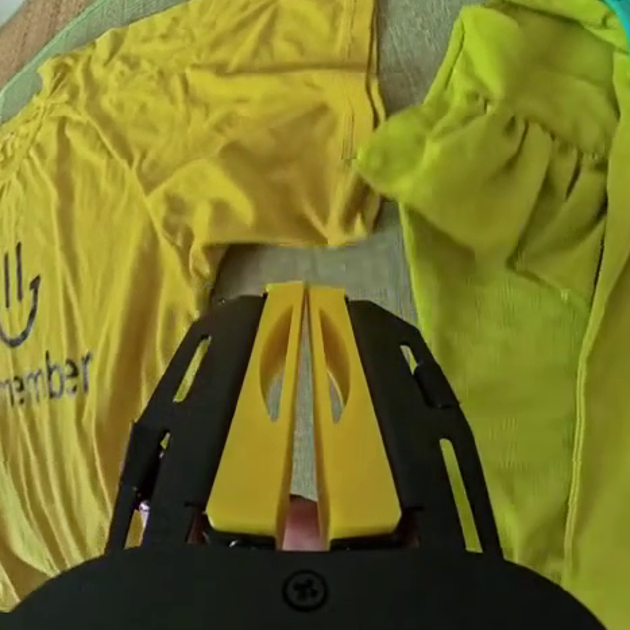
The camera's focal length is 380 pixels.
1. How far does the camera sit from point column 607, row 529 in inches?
Roughly 6 inches.
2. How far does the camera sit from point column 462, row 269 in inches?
Roughly 8 inches.
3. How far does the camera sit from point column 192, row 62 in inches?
Roughly 12 inches.
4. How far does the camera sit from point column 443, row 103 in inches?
Roughly 8 inches.
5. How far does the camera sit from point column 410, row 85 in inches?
Roughly 9 inches.
